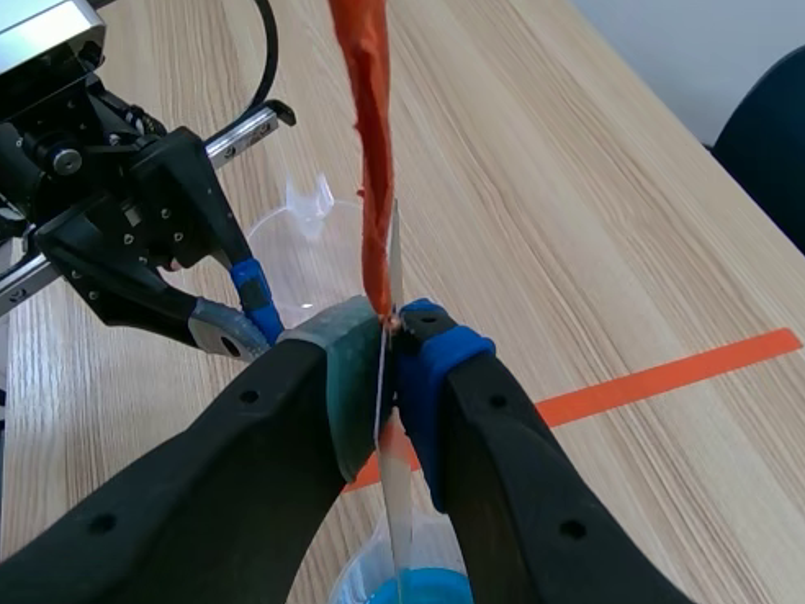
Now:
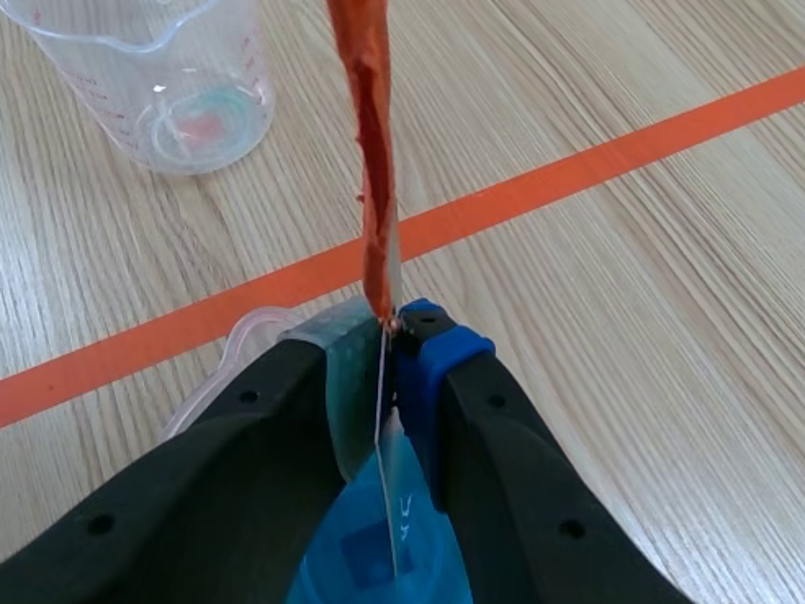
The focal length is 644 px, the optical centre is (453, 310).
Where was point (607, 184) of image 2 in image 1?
[608, 413]
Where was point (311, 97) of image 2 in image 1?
hidden
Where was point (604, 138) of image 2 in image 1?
[608, 377]
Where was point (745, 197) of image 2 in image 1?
[703, 433]
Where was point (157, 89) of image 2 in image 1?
hidden
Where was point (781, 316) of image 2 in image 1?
[719, 525]
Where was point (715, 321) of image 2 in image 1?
[673, 524]
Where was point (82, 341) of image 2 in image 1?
hidden
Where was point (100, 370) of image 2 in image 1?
hidden
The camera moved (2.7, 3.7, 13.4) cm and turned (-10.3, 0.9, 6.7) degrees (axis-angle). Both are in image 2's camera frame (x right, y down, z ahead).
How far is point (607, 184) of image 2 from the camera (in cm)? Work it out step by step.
Match in image 1: (608, 413)
Lens distortion: small
With the camera's turn undone = (608, 413) rotated by (10.3, -0.9, -6.7) degrees = (600, 279)
Shift in y = 279 − 184 = 95 px
Pixels from centre = 279 − 310 = -31 px
Depth = (focal length × move down − pixels from centre × move ahead) ÷ shift = (644 × 3.7 − (-31) × 13.4) ÷ 95 = (2382.8 − (-415.4)) ÷ 95 = 2798.2 ÷ 95 = 29.5 cm
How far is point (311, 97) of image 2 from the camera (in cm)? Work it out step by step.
Match in image 1: hidden, so can't triangulate
Depth by eye ≈ 31.8 cm
